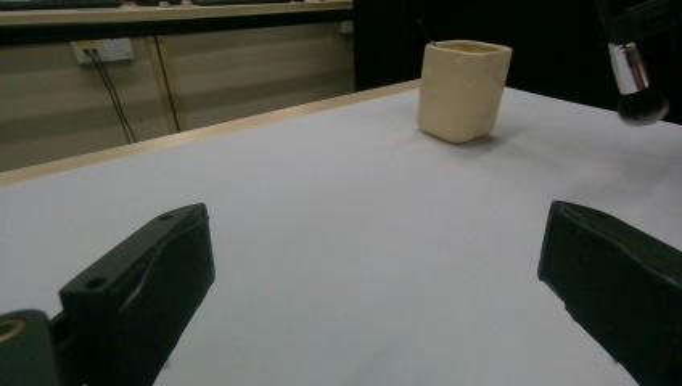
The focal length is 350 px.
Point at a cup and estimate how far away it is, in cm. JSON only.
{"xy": [465, 66], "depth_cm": 38.1}
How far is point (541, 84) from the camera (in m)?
1.014
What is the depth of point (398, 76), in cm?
151.5
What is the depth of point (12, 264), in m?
0.249
